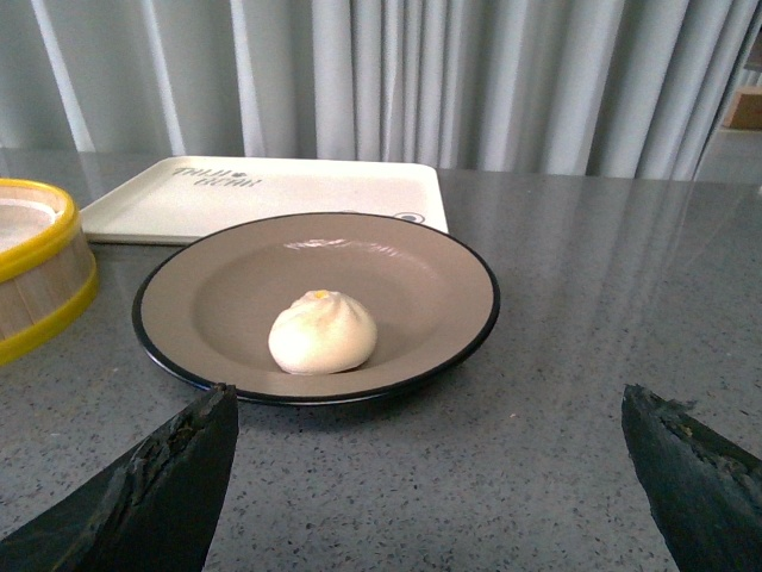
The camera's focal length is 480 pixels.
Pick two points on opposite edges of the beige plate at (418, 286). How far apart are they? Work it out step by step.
Actual size ≈ 21.1 cm
Edges: (132, 309), (498, 309)
Size in pixels = 498 − 132 = 366 px
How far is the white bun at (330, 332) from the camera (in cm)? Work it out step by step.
Actual size ≈ 5.6 cm
Edges: (270, 332), (376, 332)
Size in pixels = 376 − 270 = 106 px
Distance from the camera = focal length × actual size ÷ size in pixels = 480 × 5.6 ÷ 106 = 25.4 cm
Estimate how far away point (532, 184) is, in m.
0.67
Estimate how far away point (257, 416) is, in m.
0.27
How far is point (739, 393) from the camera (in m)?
0.29
